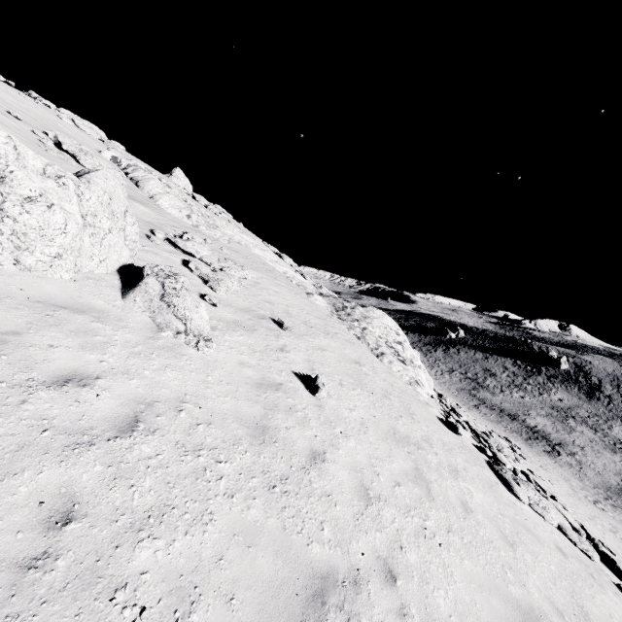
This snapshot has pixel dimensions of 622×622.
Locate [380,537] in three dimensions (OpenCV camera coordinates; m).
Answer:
(1.12, 3.67, 5.02)

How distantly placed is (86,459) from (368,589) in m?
3.95

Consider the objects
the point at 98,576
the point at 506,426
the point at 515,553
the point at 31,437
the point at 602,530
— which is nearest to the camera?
the point at 98,576

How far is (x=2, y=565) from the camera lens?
8.43 feet

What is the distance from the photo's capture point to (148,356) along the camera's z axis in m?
5.93

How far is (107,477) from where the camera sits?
362 centimetres

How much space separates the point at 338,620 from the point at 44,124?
24.6 meters

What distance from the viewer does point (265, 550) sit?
3.82 meters

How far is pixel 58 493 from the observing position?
3.23 m

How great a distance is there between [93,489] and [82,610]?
1120mm

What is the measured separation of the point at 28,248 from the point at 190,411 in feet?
14.7

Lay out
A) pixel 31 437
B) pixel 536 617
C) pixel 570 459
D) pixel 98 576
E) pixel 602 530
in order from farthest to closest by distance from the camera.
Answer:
pixel 570 459
pixel 602 530
pixel 536 617
pixel 31 437
pixel 98 576

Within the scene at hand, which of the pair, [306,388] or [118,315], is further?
[306,388]

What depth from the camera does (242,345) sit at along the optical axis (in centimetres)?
848

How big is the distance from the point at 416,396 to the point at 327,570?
37.7 ft

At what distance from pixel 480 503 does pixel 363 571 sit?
5.50 m

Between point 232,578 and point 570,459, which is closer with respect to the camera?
point 232,578

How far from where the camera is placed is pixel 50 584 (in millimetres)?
2611

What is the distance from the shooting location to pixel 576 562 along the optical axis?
8.96 meters

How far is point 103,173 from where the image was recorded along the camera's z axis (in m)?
8.19

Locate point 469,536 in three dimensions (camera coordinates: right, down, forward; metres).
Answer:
(3.25, 4.62, 6.36)

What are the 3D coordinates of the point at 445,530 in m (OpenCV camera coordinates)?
(2.65, 4.32, 6.13)

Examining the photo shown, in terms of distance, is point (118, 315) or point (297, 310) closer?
point (118, 315)
